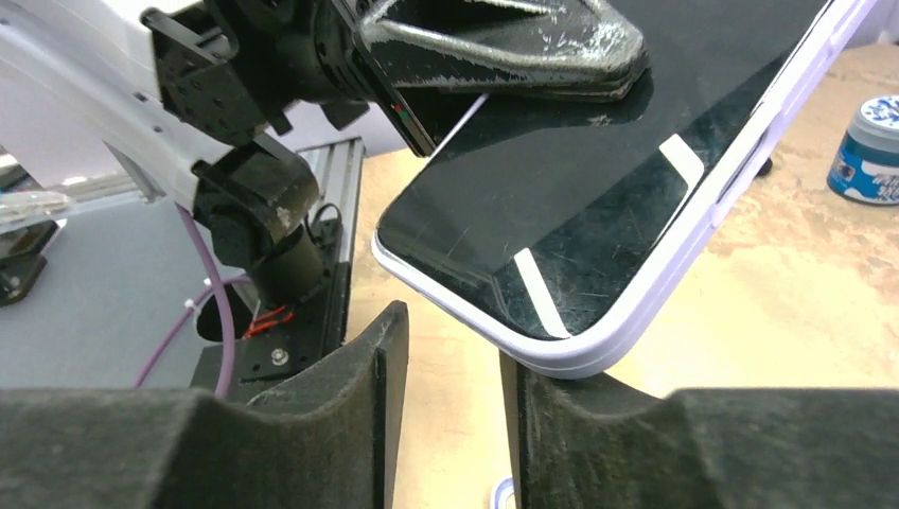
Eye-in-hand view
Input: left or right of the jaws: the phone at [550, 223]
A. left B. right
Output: B. right
